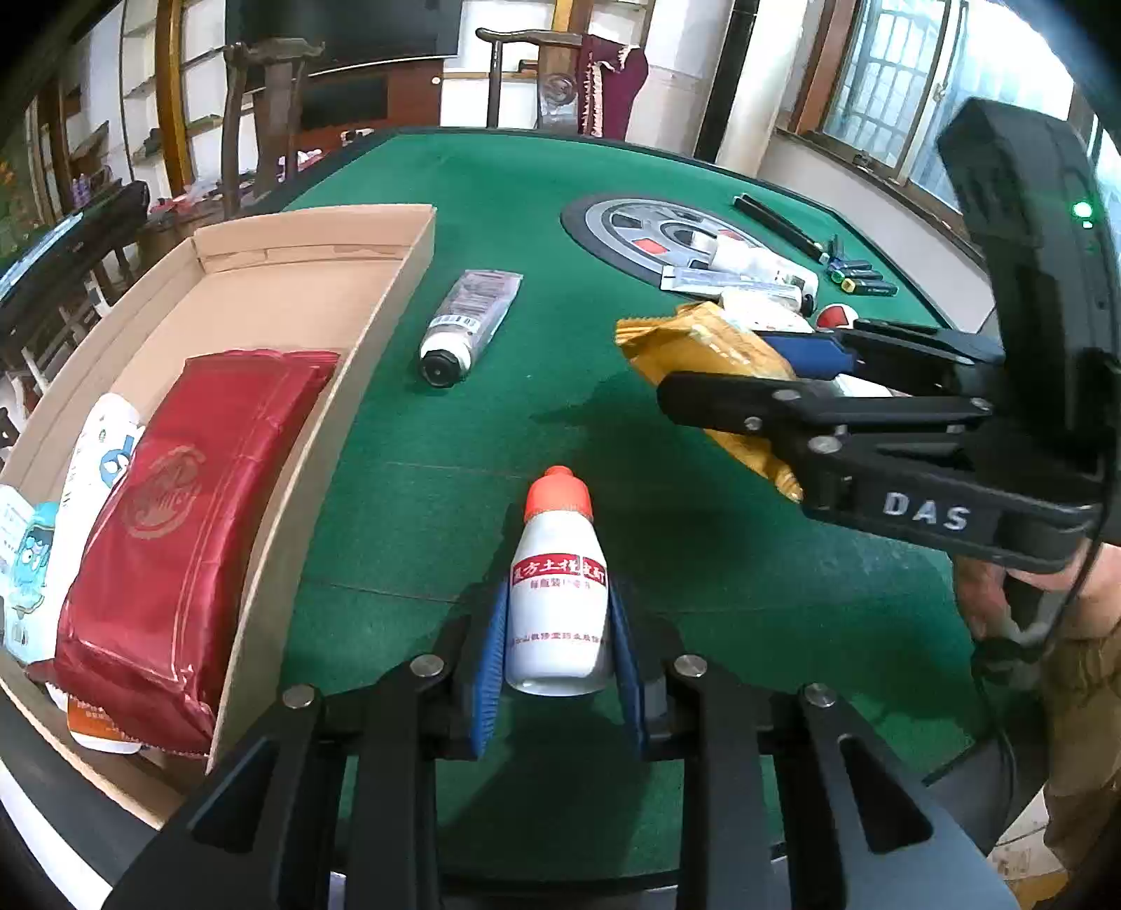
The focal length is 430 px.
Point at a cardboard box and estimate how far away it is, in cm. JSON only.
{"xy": [232, 295], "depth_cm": 20.7}
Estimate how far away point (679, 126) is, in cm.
170.4
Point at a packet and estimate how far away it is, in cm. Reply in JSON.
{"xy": [708, 358], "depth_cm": 13.3}
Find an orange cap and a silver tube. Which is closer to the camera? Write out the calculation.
Orange cap: pixel (560, 497), depth ≈ 13.1 cm
Silver tube: pixel (470, 323), depth ≈ 17.8 cm
Depths: 13.1 < 17.8
Closer: orange cap
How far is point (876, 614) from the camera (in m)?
0.137
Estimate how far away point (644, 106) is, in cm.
162.3
